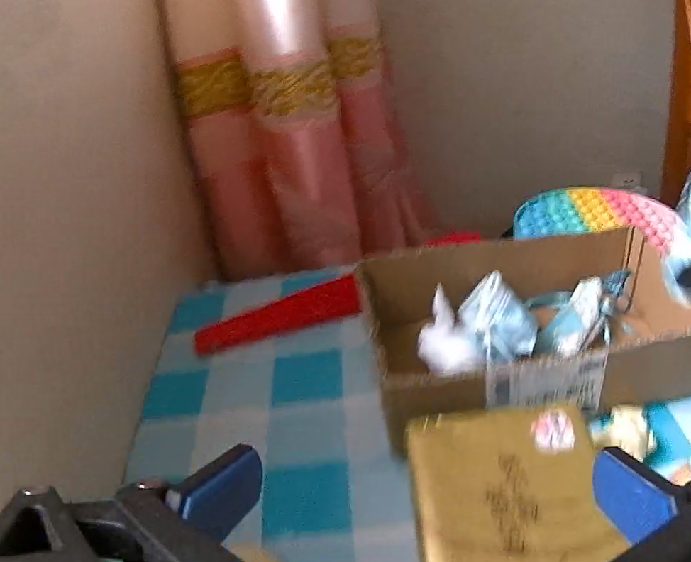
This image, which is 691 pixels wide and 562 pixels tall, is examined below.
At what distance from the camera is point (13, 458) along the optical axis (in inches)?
9.00

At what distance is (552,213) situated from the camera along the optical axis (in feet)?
1.788

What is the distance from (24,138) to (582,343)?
395 mm

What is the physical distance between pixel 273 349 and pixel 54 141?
0.792 ft

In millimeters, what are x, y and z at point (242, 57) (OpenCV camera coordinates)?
(-117, -240, 530)

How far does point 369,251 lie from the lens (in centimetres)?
72.0

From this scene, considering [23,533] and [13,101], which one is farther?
[13,101]

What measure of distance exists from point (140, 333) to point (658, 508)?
415mm

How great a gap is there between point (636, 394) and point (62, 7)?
493 millimetres

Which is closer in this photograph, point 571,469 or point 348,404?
point 571,469

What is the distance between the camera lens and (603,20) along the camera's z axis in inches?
39.00

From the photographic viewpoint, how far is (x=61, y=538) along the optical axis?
0.234 feet

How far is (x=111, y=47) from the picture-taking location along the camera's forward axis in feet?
1.348

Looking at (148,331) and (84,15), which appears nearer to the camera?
(84,15)

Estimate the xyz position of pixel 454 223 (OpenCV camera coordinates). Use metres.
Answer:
(0.259, -0.139, 1.251)

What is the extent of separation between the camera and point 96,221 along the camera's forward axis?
0.374 metres

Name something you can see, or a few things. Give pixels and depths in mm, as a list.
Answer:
- gold packet [504, 489]: 219 mm
- crumpled blue mask [494, 315]: 329 mm
- checked tablecloth [305, 389]: 390 mm

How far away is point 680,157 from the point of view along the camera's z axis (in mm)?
990
